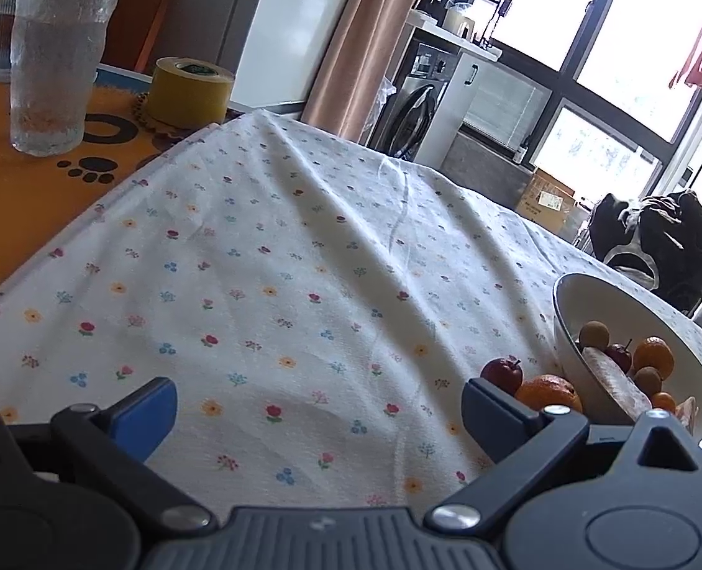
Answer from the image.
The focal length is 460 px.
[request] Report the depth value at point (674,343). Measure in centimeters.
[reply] about 34.8 centimeters
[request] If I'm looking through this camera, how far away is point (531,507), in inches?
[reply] about 2.4 inches
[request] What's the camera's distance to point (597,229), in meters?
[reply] about 1.187 meters
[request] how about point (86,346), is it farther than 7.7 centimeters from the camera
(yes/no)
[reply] yes
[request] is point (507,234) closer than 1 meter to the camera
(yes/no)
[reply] yes
